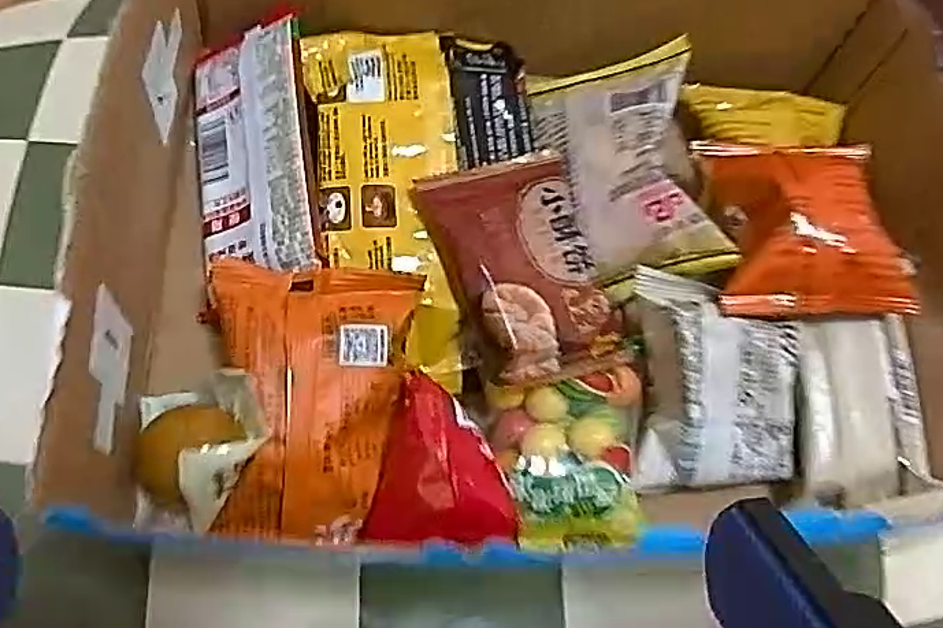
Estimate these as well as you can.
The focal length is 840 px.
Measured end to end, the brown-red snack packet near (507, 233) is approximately 86 mm.
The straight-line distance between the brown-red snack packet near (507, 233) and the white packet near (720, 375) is 101 mm.
